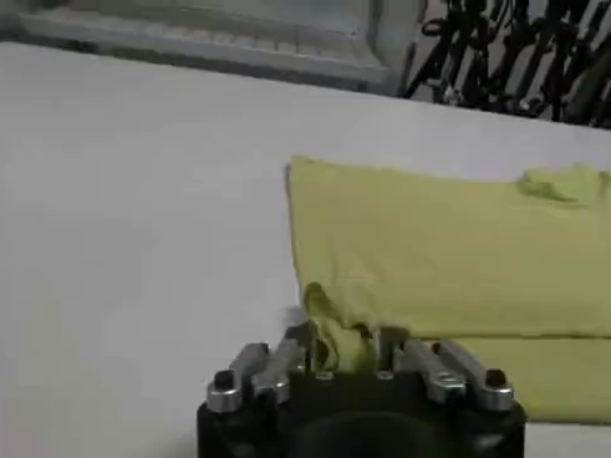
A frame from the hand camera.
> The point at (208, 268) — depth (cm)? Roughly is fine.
29
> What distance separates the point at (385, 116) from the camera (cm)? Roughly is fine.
60
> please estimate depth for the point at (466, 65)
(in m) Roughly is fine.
1.17
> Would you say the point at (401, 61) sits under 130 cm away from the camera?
yes
